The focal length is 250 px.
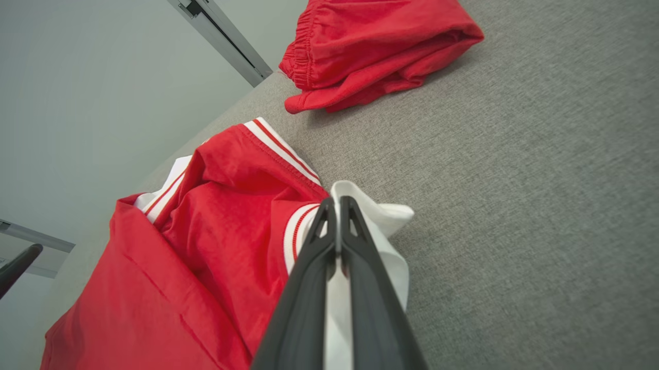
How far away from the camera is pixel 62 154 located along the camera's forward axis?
0.61 metres

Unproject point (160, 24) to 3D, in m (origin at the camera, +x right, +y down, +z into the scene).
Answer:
(-0.348, -0.328, 0.502)

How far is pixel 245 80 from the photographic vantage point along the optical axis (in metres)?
0.62

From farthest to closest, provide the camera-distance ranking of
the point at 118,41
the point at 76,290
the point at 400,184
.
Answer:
the point at 118,41 → the point at 76,290 → the point at 400,184

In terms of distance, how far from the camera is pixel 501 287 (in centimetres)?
11.0

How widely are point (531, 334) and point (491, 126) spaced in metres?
0.11

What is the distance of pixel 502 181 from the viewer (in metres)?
0.13

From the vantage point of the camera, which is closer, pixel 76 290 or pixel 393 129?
pixel 393 129

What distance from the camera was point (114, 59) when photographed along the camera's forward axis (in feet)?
1.70

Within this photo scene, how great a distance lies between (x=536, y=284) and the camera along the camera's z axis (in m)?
0.10

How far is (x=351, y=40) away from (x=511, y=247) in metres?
0.16

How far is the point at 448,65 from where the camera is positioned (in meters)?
0.18

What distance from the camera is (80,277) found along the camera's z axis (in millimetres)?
364

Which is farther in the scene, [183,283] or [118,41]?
[118,41]

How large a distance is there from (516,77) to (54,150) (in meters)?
0.93

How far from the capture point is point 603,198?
105mm

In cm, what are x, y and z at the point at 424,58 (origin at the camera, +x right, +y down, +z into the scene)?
(6.4, -8.5, 17.1)

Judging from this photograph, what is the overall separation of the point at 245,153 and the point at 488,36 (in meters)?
0.19

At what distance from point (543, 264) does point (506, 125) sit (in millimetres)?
77

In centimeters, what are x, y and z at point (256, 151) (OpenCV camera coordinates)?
(-4.9, -2.2, 17.1)

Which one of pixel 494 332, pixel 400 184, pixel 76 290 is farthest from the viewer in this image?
pixel 76 290

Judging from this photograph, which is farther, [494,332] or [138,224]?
[138,224]

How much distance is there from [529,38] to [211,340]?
277mm
